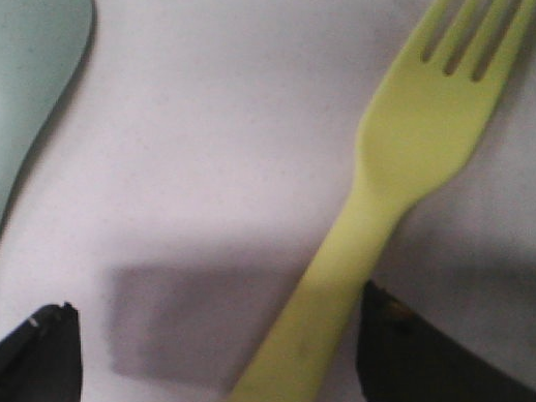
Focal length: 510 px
Query: If I tell a helper to swap the muted-green spoon at (22, 40) with the fork at (429, 110), in which direction would they carry the fork at (429, 110) across the image, left or right?
Result: left
Query: To stack the fork at (429, 110) on top of the muted-green spoon at (22, 40), which way across the picture must the fork at (429, 110) be moved, right or left?
Result: left
